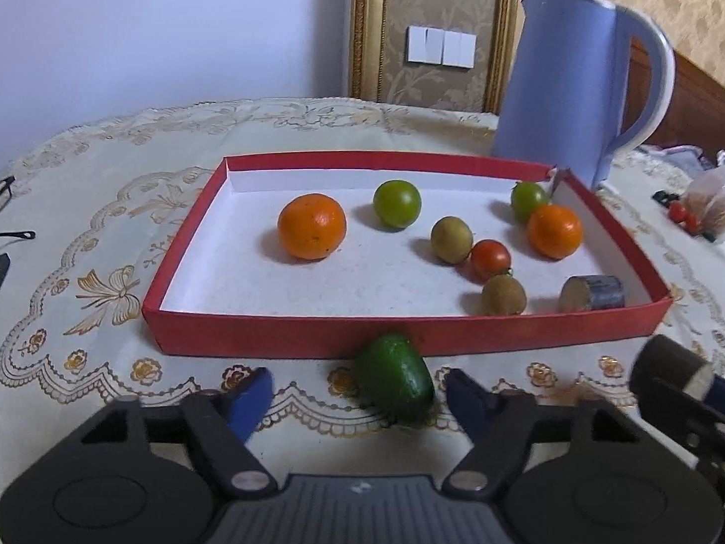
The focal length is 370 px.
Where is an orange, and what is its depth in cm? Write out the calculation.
Pixel: (311, 225)
Endpoints: (287, 250), (336, 201)
Apparent size = √((336 − 287)² + (250 − 201)²) = 69 px
Actual size ≈ 4.3 cm
Depth = focal length × actual size ÷ apparent size = 370 × 4.3 ÷ 69 = 23.1 cm
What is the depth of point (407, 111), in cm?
54.5
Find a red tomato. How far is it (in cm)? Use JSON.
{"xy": [491, 259], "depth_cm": 22.1}
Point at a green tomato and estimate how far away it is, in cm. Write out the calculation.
Pixel: (396, 198)
Endpoints: (397, 179), (397, 228)
Apparent size = 228 − 179 = 49 px
Actual size ≈ 3.5 cm
Depth = focal length × actual size ÷ apparent size = 370 × 3.5 ÷ 49 = 26.4 cm
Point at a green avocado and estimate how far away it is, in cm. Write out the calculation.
Pixel: (394, 379)
Endpoints: (369, 342), (422, 418)
Apparent size = √((422 − 369)² + (418 − 342)²) = 93 px
Actual size ≈ 4.0 cm
Depth = focal length × actual size ÷ apparent size = 370 × 4.0 ÷ 93 = 15.9 cm
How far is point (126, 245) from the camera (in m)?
0.246
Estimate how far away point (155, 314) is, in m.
0.155
